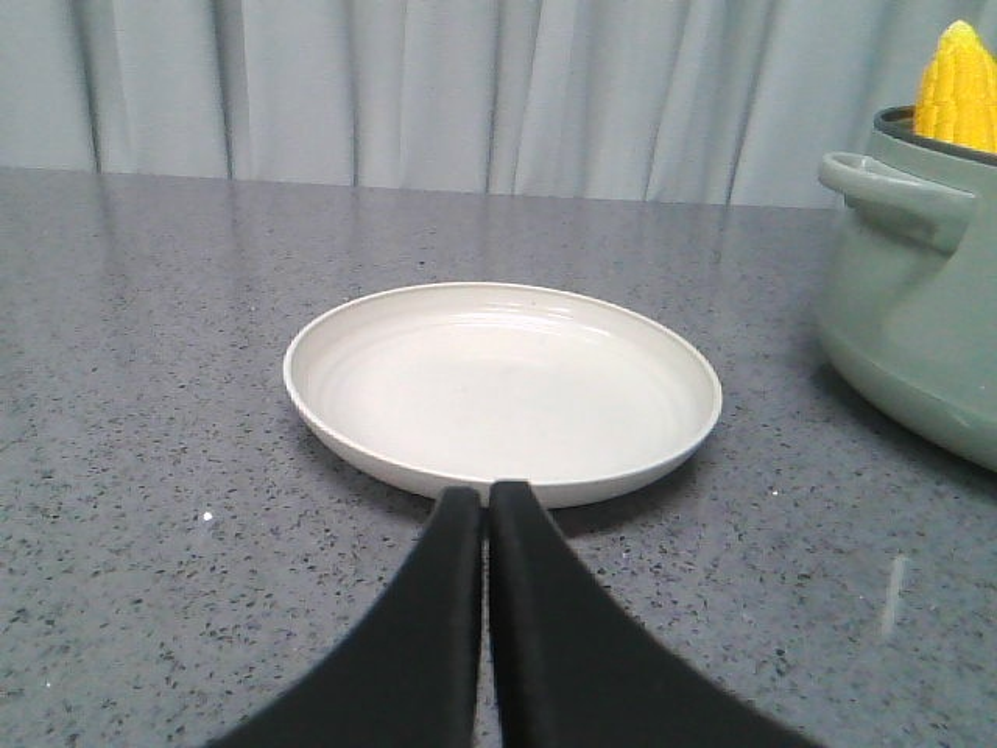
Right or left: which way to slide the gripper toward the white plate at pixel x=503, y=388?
It's right for the white plate at pixel x=503, y=388.
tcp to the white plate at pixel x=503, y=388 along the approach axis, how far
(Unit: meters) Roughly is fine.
Close to 0.24 m.
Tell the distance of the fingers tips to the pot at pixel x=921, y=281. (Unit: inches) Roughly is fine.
approx 11 in
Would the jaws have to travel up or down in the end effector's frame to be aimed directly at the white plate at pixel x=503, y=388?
It's down in the gripper's frame.
